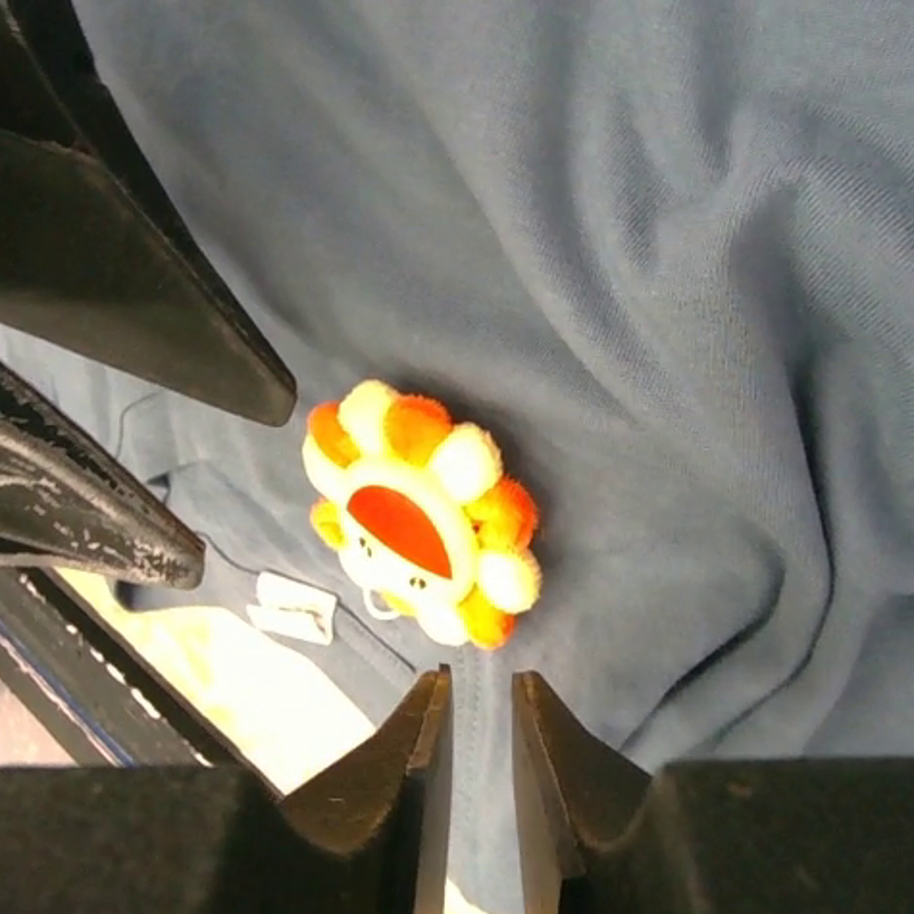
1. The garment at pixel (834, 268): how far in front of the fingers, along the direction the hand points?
Estimated 3.3 cm.
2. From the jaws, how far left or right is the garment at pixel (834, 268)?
About 5.6 cm to the right, I think.
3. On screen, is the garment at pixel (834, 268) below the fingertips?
No.
